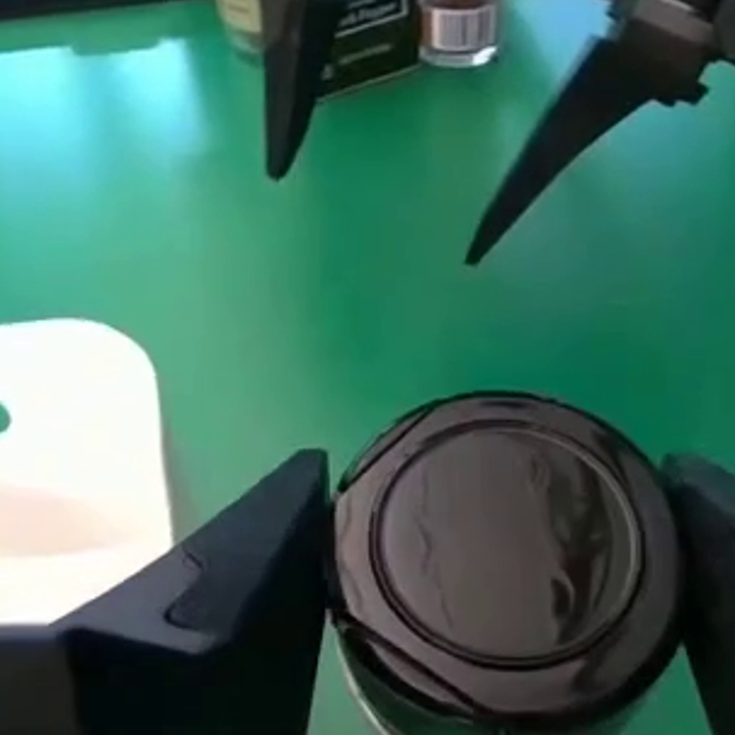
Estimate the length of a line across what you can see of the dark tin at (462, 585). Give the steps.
True span ≈ 3.8 cm
Endpoints: (335, 585), (680, 585)
Span in the image = 680 - 335 = 345 px
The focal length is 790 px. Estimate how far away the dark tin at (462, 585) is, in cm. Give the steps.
Depth = focal length * true span / span in the image = 790 * 3.8 / 345 = 8.7 cm
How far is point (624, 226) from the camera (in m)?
0.28
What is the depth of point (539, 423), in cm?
9.8
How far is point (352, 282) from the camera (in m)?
0.27
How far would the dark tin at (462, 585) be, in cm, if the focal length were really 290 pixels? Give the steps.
Depth = focal length * true span / span in the image = 290 * 3.8 / 345 = 3.2 cm
